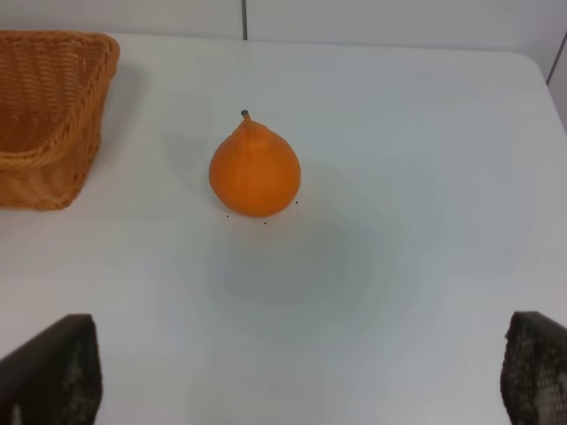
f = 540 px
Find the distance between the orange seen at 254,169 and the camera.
18.2 in
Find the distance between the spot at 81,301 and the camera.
17.5 in
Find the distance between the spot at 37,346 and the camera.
3.8 in
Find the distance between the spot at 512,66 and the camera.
26.5 in
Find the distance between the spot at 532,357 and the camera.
4.0 in
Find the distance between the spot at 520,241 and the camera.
19.2 in
